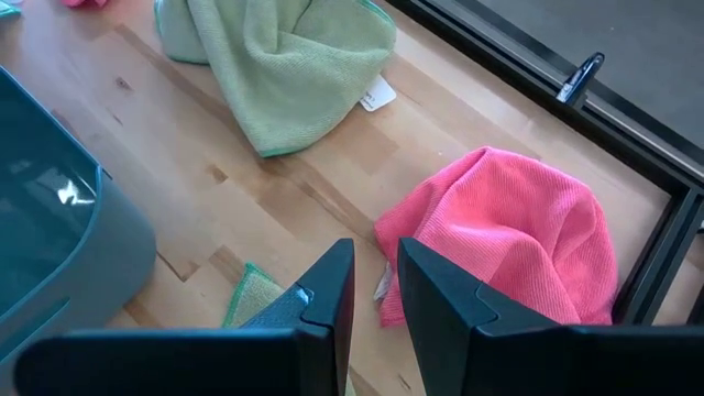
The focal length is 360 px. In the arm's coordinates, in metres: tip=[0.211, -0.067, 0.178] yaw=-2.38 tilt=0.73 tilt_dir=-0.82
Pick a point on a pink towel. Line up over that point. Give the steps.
Pink towel: at (506, 242)
Going straight down, the gripper lands at: (359, 305)
Error right in the picture ≈ 0.109 m
Error up in the picture ≈ 0.042 m
Picture right, in the arm's axes = (cos(yaw), sin(yaw)) = (cos(-2.38), sin(-2.38)) = (-0.724, -0.690)
Picture up, in the arm's axes = (-sin(yaw), cos(yaw)) = (0.690, -0.724)
Move = error right * picture right + error up * picture up = 0.109 * (-0.724, -0.690) + 0.042 * (0.690, -0.724) = (-0.050, -0.106) m
Goal = tip + move = (0.211, -0.067) + (-0.050, -0.106) = (0.161, -0.173) m
Distance to move = sqrt((-0.050)^2 + (-0.106)^2) = 0.117 m
Lined up before moving (within 0.02 m)? 0.117 >= 0.02, so no
